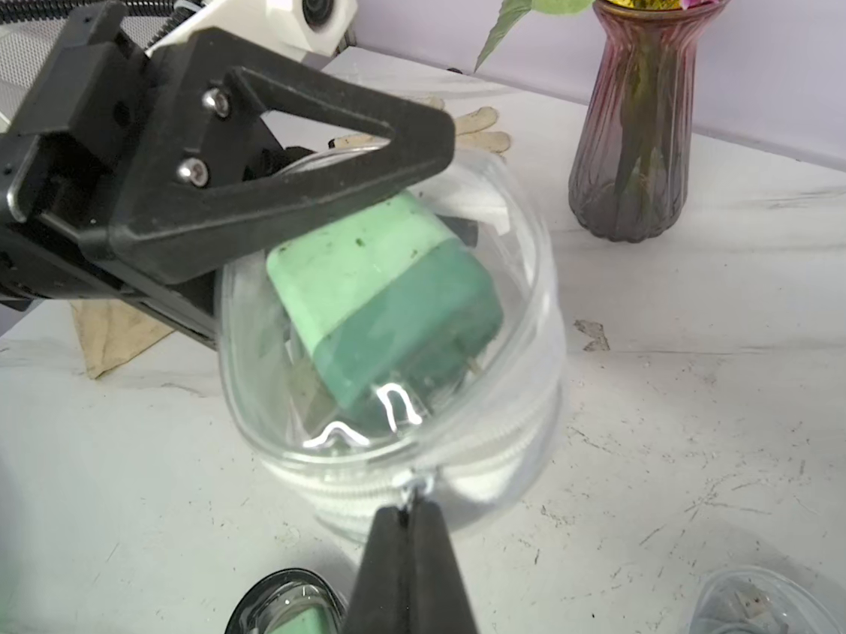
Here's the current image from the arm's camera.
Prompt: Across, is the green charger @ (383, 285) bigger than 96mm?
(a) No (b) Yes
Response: a

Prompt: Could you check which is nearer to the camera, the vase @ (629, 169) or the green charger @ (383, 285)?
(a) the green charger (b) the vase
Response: a

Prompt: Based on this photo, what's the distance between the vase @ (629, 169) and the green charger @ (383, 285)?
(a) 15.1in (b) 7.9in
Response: a

